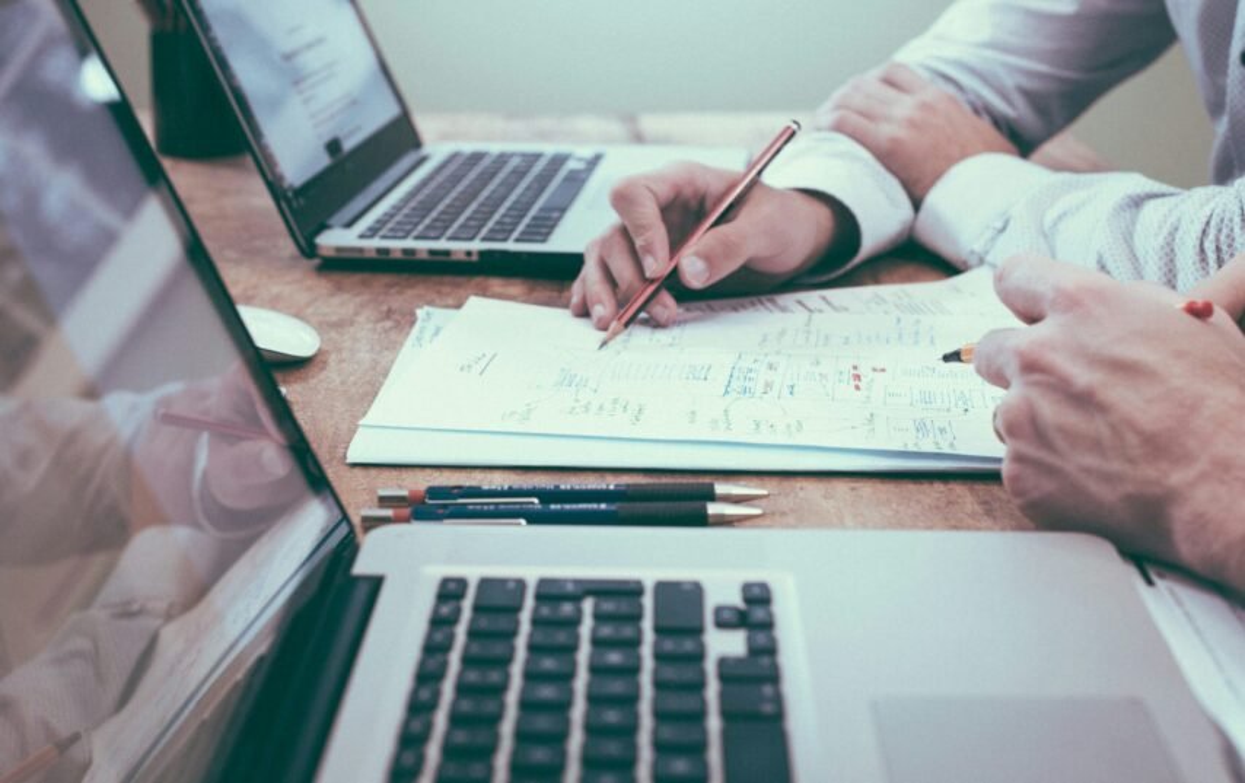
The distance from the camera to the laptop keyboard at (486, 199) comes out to 75 cm.
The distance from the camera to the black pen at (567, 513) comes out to 48 cm.
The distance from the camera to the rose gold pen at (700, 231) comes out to 63 cm.
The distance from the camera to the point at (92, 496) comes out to 39 cm.
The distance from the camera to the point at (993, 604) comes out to 44 cm.
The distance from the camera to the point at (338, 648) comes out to 42 cm.
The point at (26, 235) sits 38 cm from the camera.
